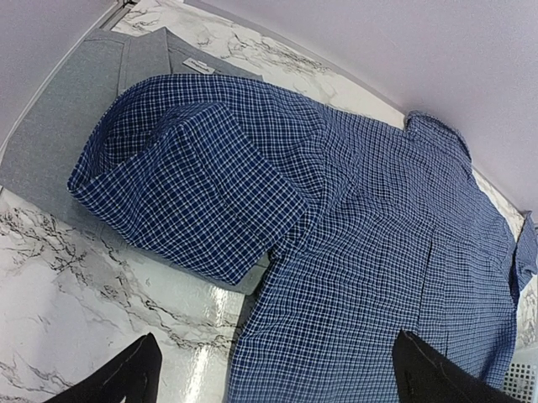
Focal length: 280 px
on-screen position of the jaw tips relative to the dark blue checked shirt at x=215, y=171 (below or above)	below
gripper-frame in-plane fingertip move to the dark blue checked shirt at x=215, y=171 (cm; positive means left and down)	[+4, -3]
